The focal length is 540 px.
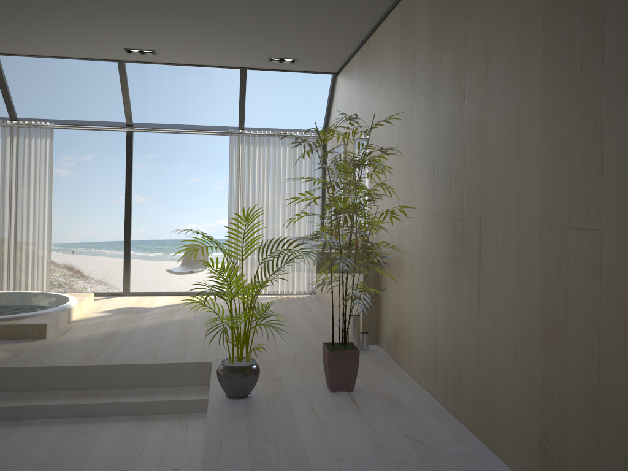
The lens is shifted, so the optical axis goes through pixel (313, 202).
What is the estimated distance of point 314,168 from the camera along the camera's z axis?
6990mm

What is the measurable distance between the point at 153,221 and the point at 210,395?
14079mm

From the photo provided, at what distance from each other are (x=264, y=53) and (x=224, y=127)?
60.3 inches

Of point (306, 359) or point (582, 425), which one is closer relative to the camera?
point (582, 425)

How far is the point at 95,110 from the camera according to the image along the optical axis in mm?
16053

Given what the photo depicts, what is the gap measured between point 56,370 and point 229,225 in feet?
10.7

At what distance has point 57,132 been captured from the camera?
15.5 metres

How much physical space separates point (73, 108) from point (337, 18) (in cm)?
1329

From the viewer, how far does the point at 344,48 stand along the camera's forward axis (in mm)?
5497

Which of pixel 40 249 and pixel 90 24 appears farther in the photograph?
pixel 40 249

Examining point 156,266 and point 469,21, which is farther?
point 156,266

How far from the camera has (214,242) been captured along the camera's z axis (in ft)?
10.4

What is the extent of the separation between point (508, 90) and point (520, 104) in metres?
0.14

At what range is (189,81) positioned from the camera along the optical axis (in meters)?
16.9

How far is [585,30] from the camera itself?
1.96 meters

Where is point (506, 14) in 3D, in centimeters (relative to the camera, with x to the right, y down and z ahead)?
(90, -88, 253)

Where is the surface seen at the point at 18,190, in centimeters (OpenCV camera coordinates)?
(-351, -15, 645)

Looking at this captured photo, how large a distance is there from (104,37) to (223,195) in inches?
468

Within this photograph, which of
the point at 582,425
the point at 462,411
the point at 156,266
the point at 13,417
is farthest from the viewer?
the point at 156,266

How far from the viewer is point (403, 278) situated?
3.93 m

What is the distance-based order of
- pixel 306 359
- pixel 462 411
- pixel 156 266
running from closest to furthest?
pixel 462 411
pixel 306 359
pixel 156 266

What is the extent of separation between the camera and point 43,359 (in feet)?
12.9

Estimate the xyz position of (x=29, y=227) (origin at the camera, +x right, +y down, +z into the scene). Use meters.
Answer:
(-3.38, 0.29, 6.44)
